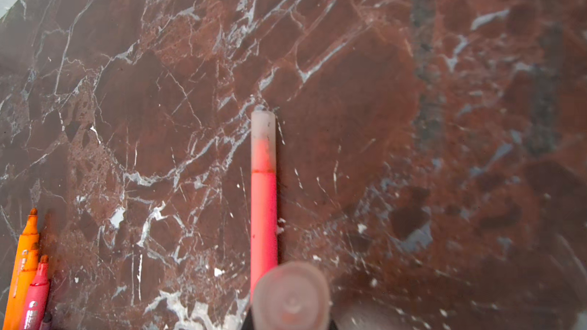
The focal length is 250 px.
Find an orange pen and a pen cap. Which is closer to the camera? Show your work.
Orange pen: pixel (30, 236), depth: about 26.4 cm
Pen cap: pixel (261, 116), depth: about 14.8 cm
Compare the depths: 14.8 < 26.4
Closer: pen cap
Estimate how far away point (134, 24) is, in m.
0.245
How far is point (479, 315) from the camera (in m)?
0.103
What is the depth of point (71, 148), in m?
0.268
